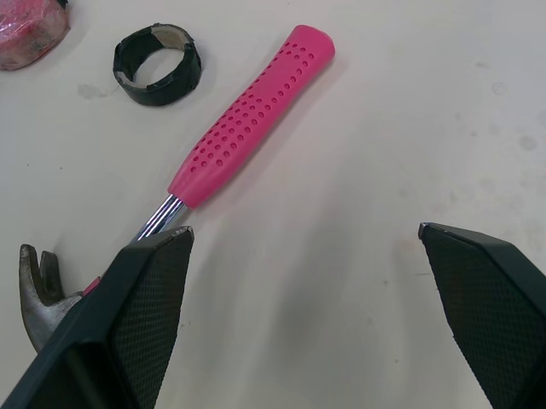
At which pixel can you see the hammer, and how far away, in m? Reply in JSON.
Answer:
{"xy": [247, 123], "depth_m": 0.143}

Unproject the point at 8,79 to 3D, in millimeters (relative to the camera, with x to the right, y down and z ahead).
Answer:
(-153, -72, 188)

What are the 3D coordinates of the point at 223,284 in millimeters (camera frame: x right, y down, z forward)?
(-21, 32, 135)

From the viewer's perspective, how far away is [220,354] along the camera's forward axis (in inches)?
4.91

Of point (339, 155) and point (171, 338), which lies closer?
point (171, 338)

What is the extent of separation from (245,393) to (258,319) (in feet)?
0.084

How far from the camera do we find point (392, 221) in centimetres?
13.7

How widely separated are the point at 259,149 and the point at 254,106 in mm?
20

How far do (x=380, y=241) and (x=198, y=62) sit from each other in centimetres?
12.2

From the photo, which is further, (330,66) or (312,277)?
(330,66)

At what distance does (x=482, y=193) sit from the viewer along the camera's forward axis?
5.43 inches

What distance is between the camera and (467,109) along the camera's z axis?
0.495ft

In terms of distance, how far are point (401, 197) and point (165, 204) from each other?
0.324ft

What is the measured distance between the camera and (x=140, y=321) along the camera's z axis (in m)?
0.064

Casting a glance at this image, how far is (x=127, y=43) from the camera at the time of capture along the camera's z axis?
0.543 feet

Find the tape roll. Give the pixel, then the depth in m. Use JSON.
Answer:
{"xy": [156, 65], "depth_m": 0.175}

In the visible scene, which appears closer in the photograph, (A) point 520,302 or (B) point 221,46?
(A) point 520,302

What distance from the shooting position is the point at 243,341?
0.413ft

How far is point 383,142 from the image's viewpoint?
0.149 meters
